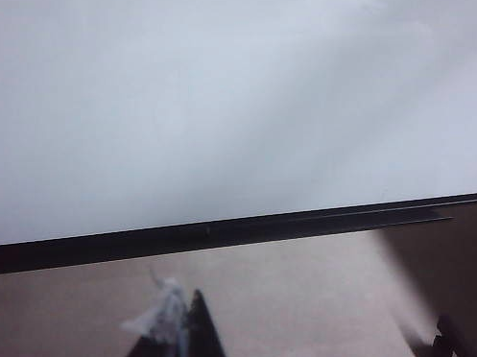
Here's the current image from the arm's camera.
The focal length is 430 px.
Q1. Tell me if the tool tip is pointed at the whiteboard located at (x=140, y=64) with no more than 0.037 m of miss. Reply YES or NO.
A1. NO.

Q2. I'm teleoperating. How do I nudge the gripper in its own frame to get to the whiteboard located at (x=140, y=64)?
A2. Left: 0.069 m, down: 0.053 m, forward: 0.295 m.

